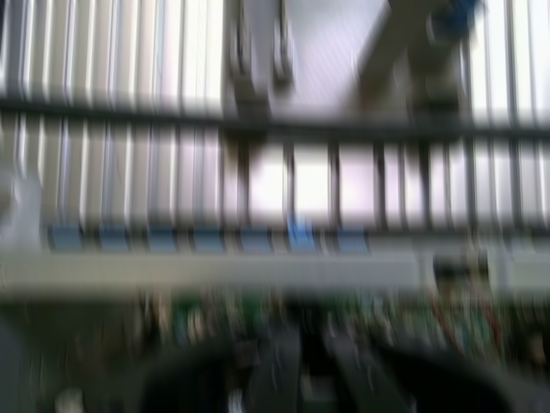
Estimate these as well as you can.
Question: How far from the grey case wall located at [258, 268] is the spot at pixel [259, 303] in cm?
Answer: 15.9 cm.

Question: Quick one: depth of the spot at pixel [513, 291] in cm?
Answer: 11.9 cm.

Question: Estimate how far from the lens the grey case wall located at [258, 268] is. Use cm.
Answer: 11.9 cm.

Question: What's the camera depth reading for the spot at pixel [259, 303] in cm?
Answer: 26.9 cm.

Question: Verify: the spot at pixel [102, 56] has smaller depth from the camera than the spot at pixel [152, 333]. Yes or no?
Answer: No.

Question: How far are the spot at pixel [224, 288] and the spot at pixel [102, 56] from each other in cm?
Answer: 28.4 cm.

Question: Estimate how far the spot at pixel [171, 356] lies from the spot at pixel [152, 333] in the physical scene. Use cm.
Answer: 13.9 cm.

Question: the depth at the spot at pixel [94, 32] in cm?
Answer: 30.5 cm.

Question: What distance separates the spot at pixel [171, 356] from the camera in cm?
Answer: 9.2 cm.

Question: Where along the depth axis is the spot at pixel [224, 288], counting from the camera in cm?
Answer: 11.9 cm.

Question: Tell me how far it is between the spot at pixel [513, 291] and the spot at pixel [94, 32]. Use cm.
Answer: 36.5 cm.

